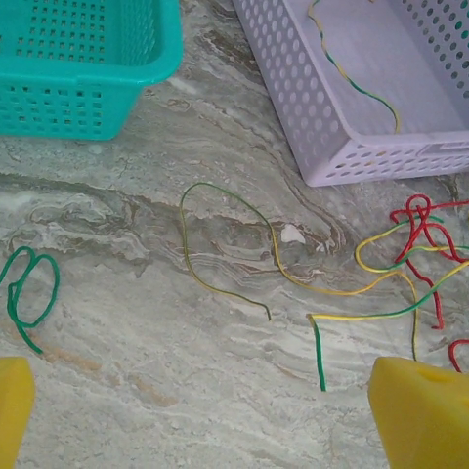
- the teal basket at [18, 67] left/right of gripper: left
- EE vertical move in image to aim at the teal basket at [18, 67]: up
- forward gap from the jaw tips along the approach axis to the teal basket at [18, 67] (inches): 6.1
